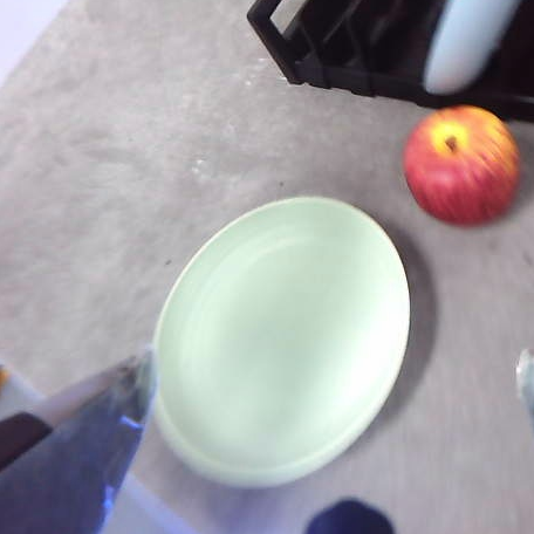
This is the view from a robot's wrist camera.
Q1. Is the apple small enough across to fit a 20 cm opening? Answer yes or no.
A1. Yes.

Q2. Could you tell me how far apart the plate at column 283, row 336 and the apple at column 461, row 162 really are? Report lengths in cm.
A2. 17.7 cm.

